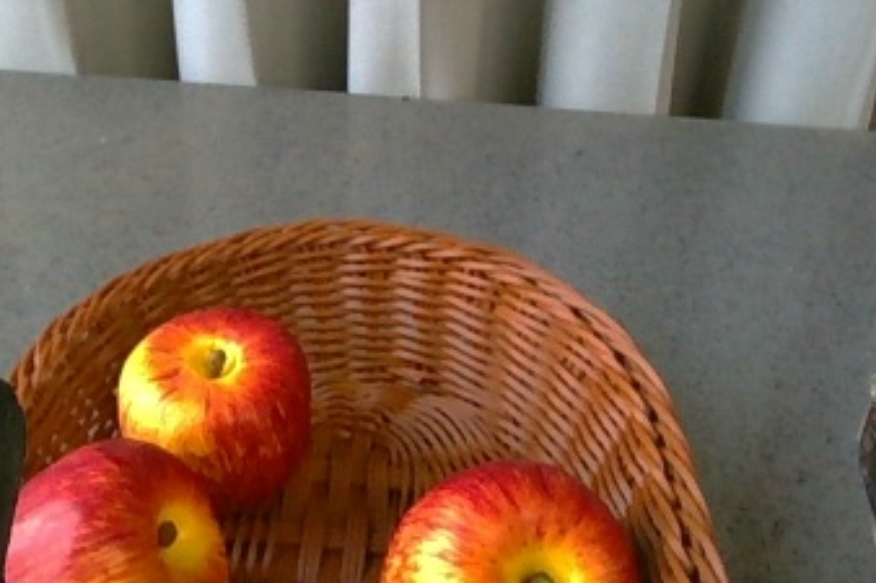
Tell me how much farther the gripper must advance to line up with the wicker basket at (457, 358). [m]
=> 0.261 m.
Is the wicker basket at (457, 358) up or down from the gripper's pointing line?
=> Down.
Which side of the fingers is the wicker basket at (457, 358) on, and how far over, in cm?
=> Right by 4.2 cm.
